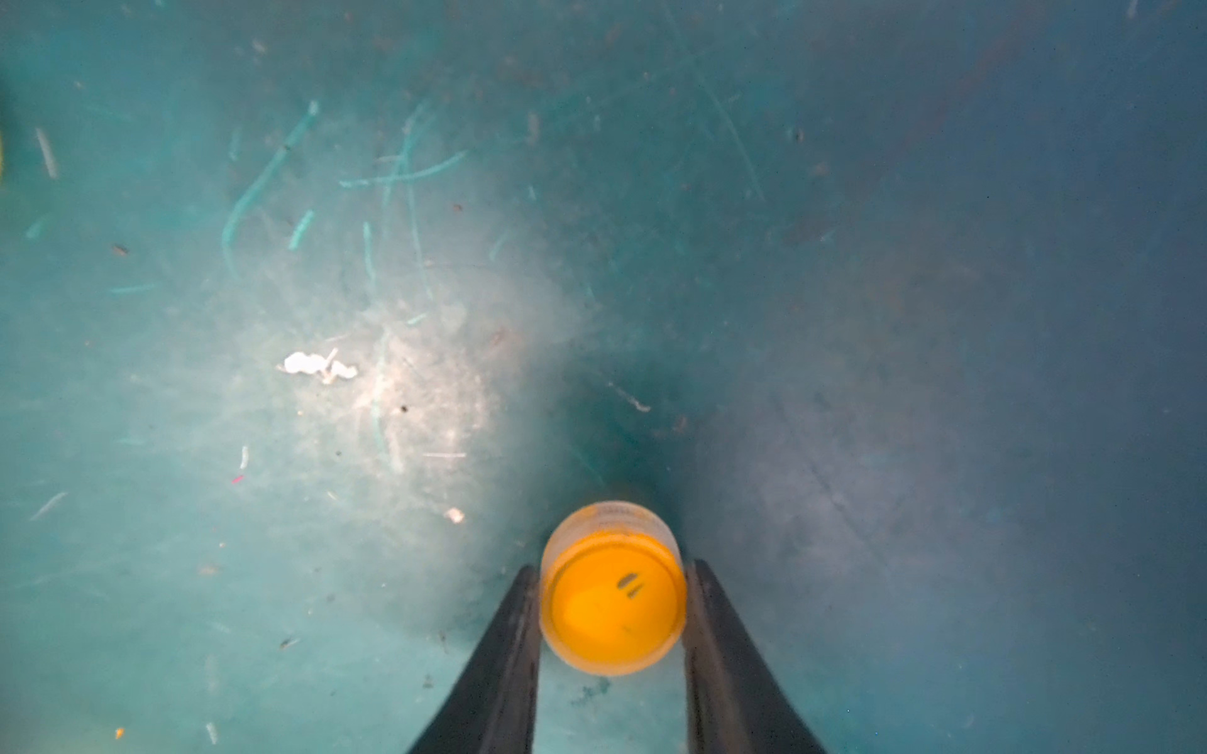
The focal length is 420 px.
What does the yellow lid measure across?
3 centimetres

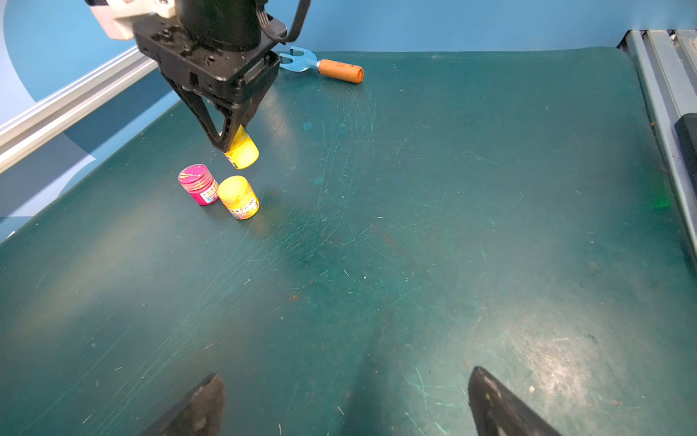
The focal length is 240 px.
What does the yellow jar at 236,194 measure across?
3 centimetres

